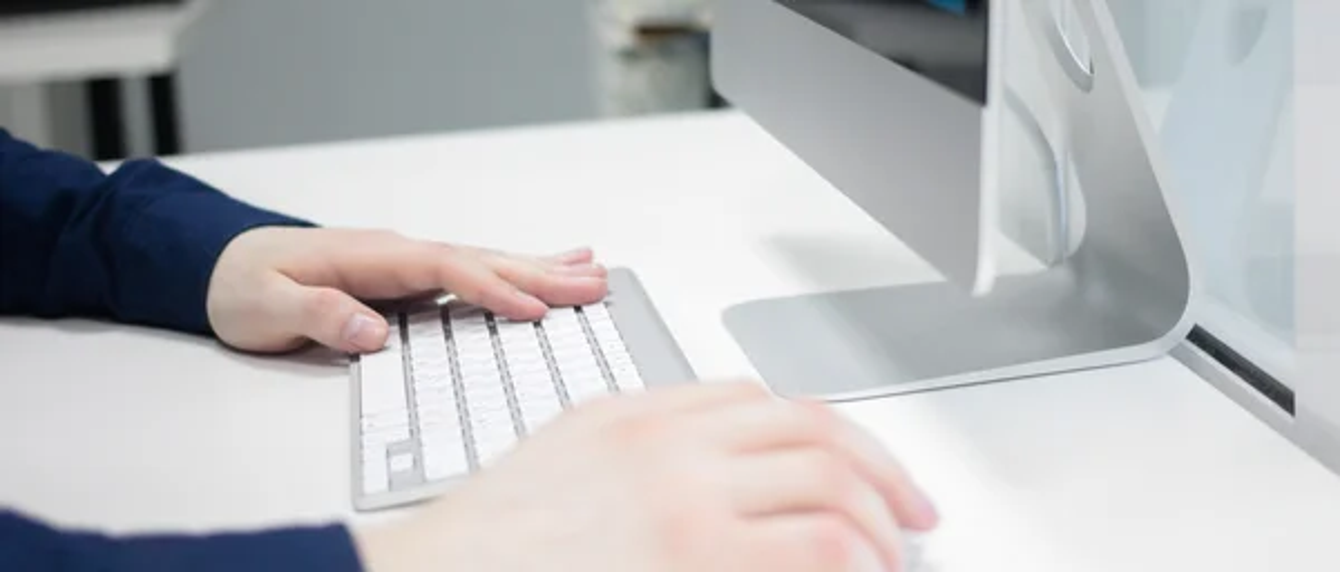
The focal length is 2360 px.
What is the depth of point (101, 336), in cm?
106.5
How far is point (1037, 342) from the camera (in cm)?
99.7
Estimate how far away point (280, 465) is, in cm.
90.7
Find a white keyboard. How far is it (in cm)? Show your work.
Pixel: (472, 392)
Opposite edges: (356, 447), (617, 329)
Apparent size = sqrt((617 - 356)^2 + (447 - 329)^2) = 286 px
True size ≈ 11.5 cm
Depth = focal length * true size / apparent size = 2360 * 11.5 / 286 = 94.9 cm
